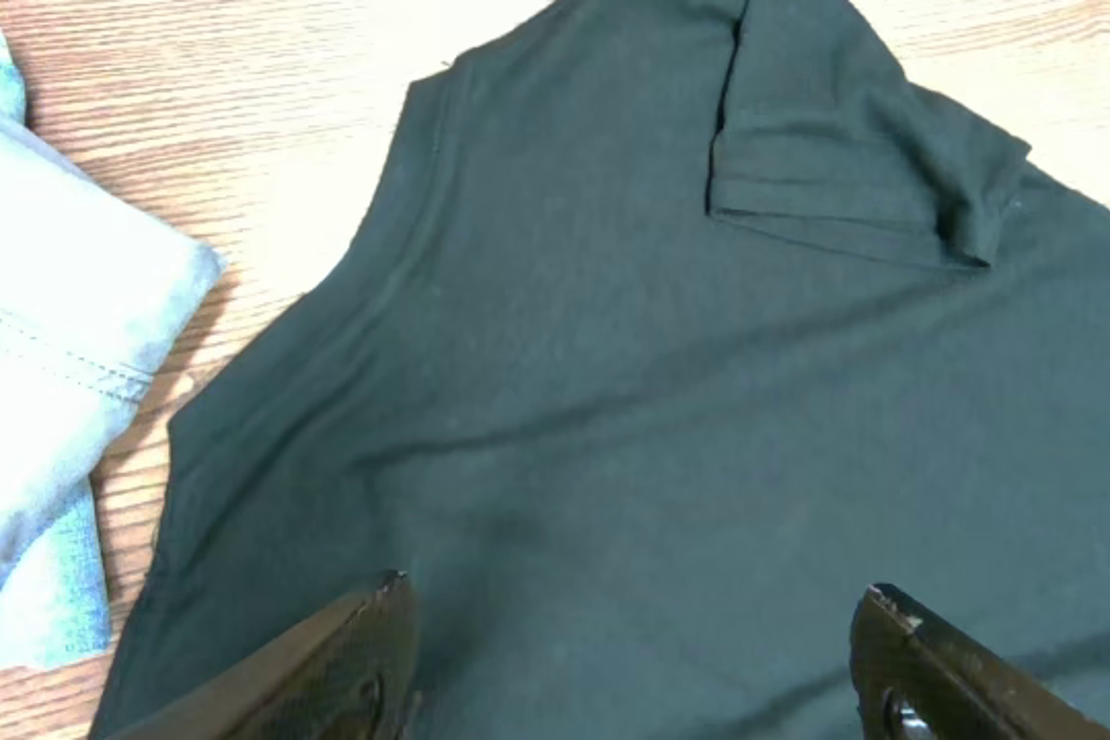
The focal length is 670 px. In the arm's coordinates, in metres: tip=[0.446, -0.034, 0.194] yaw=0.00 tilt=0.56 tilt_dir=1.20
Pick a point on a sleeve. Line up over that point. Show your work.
Sleeve: pixel (864, 167)
Going straight down, the gripper lands at: (532, 476)
Gap right in the image ~ 0.160 m
Gap up in the image ~ 0.152 m
Image right, in the arm's axes = (cos(yaw), sin(yaw)) = (cos(0.00), sin(0.00)) = (1.000, 0.000)
Image up, in the arm's axes = (-sin(yaw), cos(yaw)) = (0.000, 1.000)
Move = gap right * image right + gap up * image up = 0.160 * (1.000, 0.000) + 0.152 * (0.000, 1.000) = (0.160, 0.152) m
Goal = tip + move = (0.446, -0.034) + (0.160, 0.152) = (0.606, 0.118) m
Distance to move = sqrt(0.160**2 + 0.152**2) = 0.221 m
Lined up before the move (within 0.02 m)? 0.221 >= 0.02, so no
